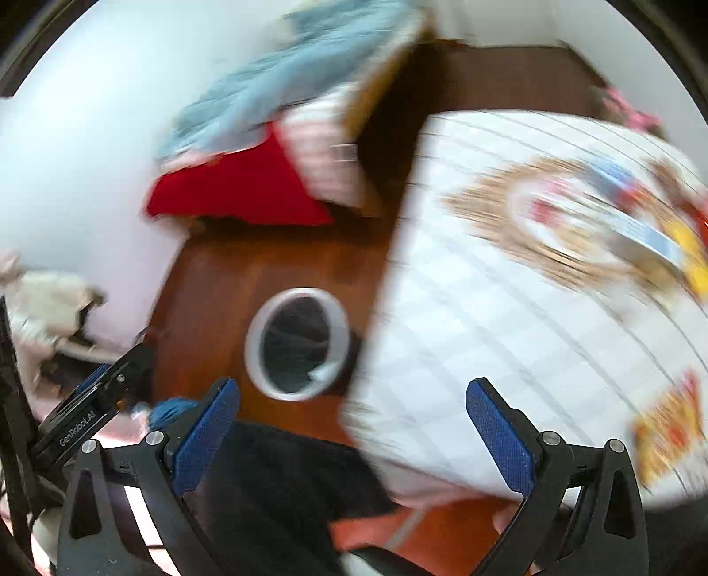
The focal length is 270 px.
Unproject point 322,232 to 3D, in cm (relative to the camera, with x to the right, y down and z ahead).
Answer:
(-11.6, -26.9, 104.7)

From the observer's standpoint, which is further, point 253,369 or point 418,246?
point 253,369

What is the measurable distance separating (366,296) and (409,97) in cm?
125.3

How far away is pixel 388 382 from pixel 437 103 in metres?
1.443

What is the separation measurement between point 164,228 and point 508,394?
2.002 m

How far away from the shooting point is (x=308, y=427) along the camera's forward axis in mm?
745

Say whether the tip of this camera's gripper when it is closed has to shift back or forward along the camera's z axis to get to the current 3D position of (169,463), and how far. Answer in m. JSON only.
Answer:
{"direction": "back", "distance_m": 0.074}

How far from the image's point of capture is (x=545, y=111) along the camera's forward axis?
2.585 feet

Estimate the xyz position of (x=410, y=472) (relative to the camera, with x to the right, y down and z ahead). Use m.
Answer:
(0.060, 0.175, 0.235)

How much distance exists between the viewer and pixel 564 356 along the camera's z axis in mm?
192

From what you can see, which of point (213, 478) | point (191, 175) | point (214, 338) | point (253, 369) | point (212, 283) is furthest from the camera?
point (212, 283)

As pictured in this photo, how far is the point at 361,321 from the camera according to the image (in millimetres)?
809

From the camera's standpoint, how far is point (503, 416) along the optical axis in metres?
0.075

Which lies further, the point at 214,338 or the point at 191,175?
the point at 214,338

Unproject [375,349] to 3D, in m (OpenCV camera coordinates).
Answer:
(0.025, 0.052, 0.288)

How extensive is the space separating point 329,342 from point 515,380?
2.039ft

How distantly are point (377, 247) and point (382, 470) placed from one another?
28.97 inches

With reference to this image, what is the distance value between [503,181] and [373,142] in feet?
3.496

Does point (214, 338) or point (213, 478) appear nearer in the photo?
point (213, 478)

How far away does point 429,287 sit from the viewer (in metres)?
0.287

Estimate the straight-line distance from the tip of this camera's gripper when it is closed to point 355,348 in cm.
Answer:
49.3

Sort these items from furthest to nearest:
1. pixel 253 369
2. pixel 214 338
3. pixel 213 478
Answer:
pixel 214 338, pixel 253 369, pixel 213 478

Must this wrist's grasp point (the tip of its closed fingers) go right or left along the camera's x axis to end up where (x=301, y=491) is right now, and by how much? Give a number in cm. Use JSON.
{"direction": "left", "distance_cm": 7.0}

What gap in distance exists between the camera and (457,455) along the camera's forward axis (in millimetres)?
205

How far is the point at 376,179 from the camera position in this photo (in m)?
1.036

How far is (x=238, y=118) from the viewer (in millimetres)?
594

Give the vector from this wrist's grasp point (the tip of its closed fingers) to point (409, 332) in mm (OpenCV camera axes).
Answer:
(58, -4, 148)
